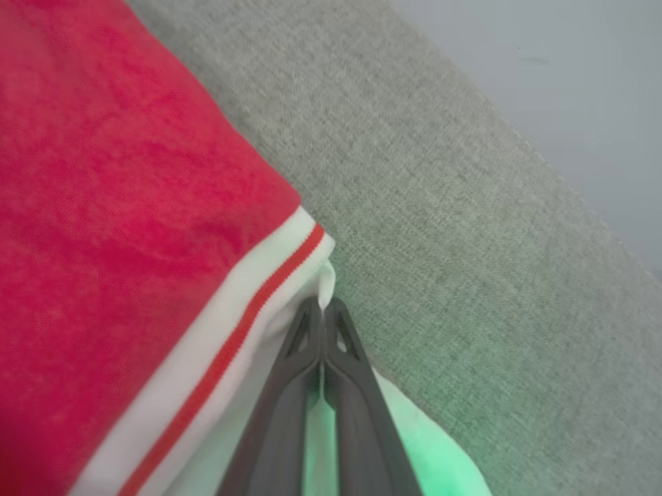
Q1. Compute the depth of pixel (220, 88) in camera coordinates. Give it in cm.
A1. Depth: 11.7 centimetres.

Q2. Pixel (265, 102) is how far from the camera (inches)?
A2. About 4.6 inches.

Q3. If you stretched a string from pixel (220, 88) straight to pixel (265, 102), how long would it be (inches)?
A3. Straight line: 0.6 inches.

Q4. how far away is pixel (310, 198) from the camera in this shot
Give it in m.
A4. Roughly 0.115 metres from the viewpoint.

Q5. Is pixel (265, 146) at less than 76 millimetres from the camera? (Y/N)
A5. N.

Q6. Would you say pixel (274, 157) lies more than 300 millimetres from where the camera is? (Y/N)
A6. N.

